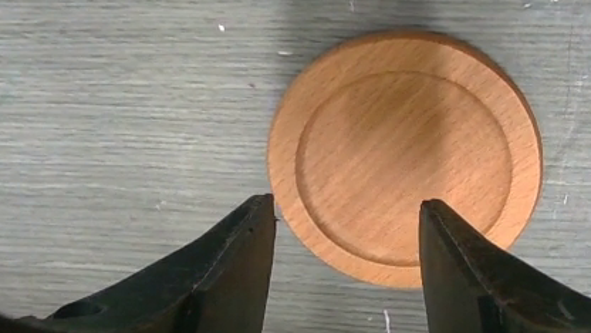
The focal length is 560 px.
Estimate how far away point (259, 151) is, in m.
0.19
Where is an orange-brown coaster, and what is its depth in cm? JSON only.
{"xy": [397, 121], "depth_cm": 17.8}
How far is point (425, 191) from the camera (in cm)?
18.5
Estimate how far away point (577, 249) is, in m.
0.19
